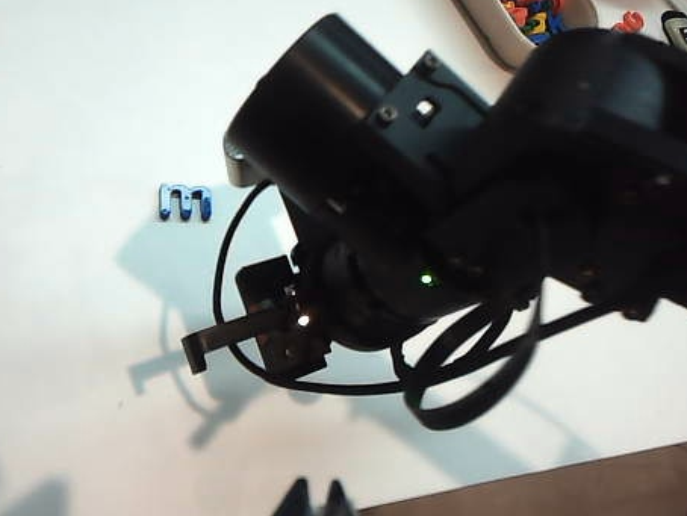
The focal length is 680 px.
Measured from the camera, the spot at pixel (12, 323) is 16.4 in away.
Taking depth into account, the spot at pixel (12, 323) and the spot at pixel (111, 34) are 8.6 in apart.
In the real scene, the spot at pixel (205, 345) and the spot at pixel (554, 135) are separated by 7.5 in, point to point.
